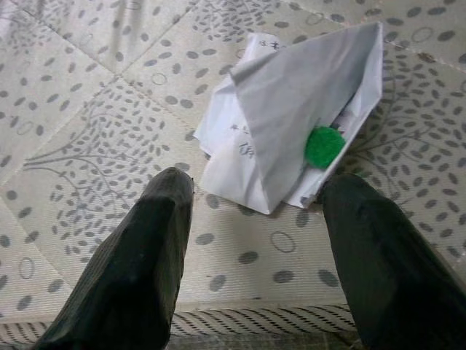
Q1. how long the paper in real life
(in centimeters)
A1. 8.0

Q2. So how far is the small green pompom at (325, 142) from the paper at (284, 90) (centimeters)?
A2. 2.8

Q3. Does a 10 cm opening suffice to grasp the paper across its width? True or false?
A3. true

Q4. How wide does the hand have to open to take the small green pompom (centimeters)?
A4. 1.4

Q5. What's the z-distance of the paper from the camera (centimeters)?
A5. 11.1

